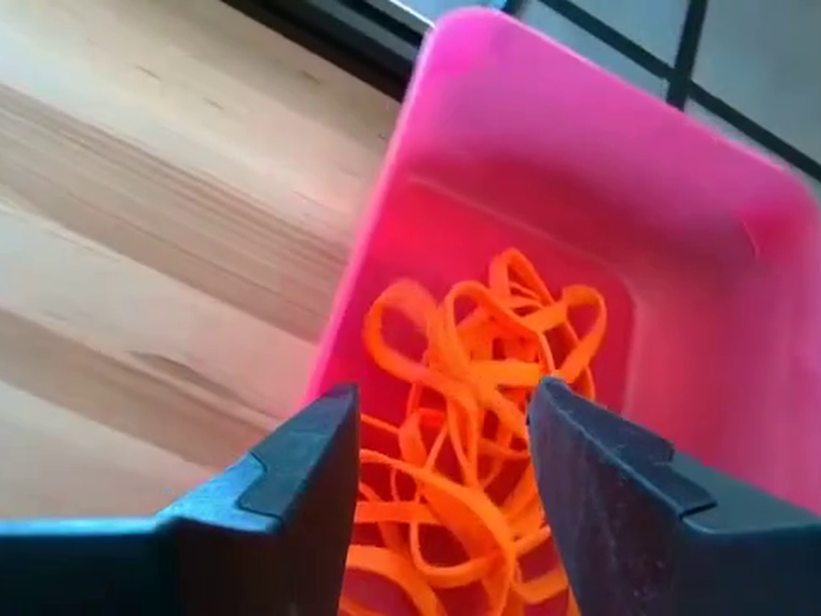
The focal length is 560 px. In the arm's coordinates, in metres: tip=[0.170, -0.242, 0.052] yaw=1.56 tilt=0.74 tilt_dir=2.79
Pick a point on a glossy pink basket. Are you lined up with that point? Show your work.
Glossy pink basket: pixel (546, 163)
Where the gripper would land if it went straight down: (379, 433)
Error right in the image ~ 0.049 m
Error up in the image ~ 0.088 m
Image right, in the arm's axes = (cos(yaw), sin(yaw)) = (cos(1.56), sin(1.56)) = (0.011, 1.000)
Image up, in the arm's axes = (-sin(yaw), cos(yaw)) = (-1.000, 0.011)
Move = error right * image right + error up * image up = 0.049 * (0.011, 1.000) + 0.088 * (-1.000, 0.011) = (-0.087, 0.050) m
Target = tip + move = (0.170, -0.242) + (-0.087, 0.050) = (0.083, -0.192) m
Distance to move = sqrt((-0.087)**2 + 0.050**2) = 0.100 m
Lined up (within 0.02 m)? 0.100 >= 0.02, so no
